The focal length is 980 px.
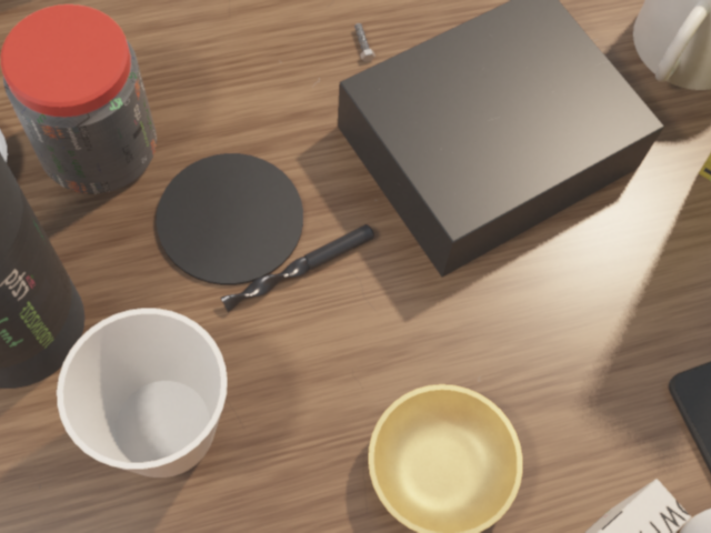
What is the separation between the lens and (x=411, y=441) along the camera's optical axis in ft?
2.045

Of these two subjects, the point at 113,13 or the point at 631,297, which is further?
the point at 113,13

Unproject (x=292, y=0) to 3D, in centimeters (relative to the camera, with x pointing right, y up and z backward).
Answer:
(-4.9, 20.7, -76.7)

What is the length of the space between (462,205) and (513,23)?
0.503 ft

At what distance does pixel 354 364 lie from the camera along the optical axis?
0.647m

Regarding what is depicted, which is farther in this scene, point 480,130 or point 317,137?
point 317,137

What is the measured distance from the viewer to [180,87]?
72.9 centimetres

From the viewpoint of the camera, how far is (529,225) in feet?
2.252

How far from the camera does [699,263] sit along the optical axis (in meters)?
0.689

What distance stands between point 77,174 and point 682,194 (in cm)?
42.7

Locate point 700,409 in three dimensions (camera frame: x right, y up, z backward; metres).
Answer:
(0.225, -0.093, -0.636)

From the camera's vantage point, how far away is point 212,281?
0.663 metres

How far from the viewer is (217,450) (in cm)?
62.0

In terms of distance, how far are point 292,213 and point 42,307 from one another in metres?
0.190

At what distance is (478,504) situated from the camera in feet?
1.984

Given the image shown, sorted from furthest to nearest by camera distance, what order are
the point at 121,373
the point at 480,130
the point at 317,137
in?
1. the point at 317,137
2. the point at 480,130
3. the point at 121,373

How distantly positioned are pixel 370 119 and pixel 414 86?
4.1cm
